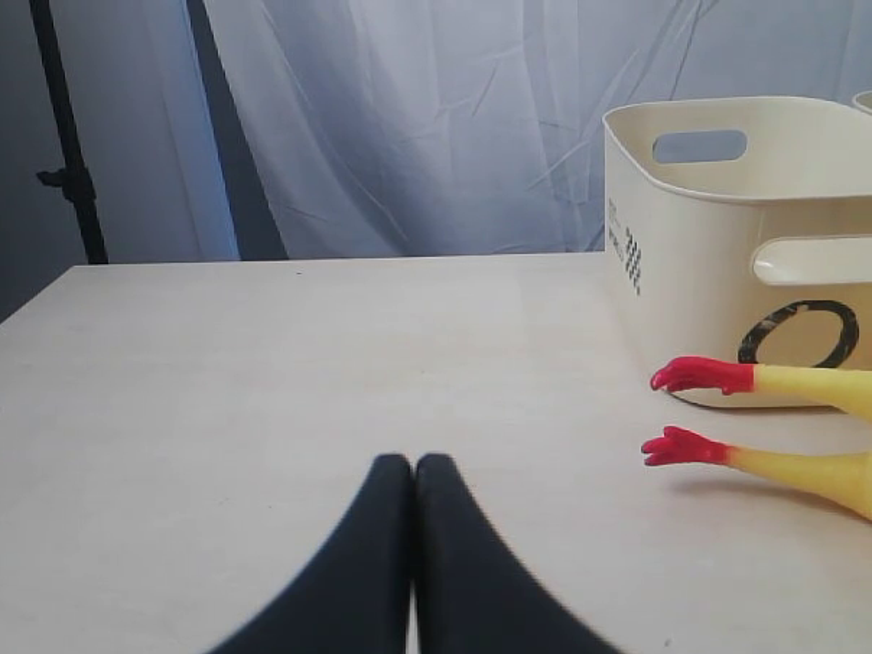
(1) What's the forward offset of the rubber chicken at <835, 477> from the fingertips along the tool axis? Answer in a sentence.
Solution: The forward offset of the rubber chicken at <835, 477> from the gripper's fingertips along the gripper's axis is 0.200 m.
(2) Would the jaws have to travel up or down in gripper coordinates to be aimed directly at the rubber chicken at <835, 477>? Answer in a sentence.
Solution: For pointing at the rubber chicken at <835, 477>, the required vertical shift in the gripper's own frame is down.
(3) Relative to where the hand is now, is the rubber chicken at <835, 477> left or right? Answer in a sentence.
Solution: Measured against the claw, the rubber chicken at <835, 477> lies right.
